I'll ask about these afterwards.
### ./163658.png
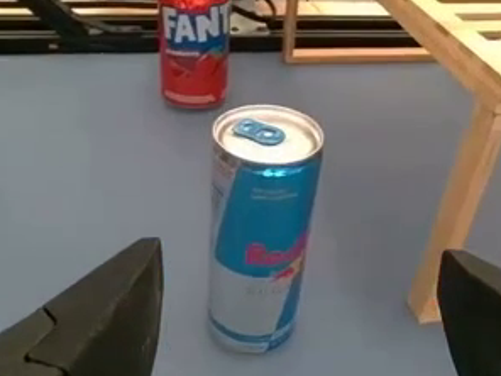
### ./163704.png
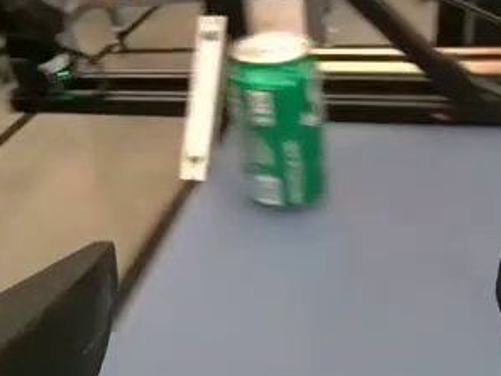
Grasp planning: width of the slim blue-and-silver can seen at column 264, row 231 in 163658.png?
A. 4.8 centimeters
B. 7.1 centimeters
A
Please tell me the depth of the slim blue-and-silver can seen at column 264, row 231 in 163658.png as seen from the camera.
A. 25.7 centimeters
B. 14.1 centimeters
A
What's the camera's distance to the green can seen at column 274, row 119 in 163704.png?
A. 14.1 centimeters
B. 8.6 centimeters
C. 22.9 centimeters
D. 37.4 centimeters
D
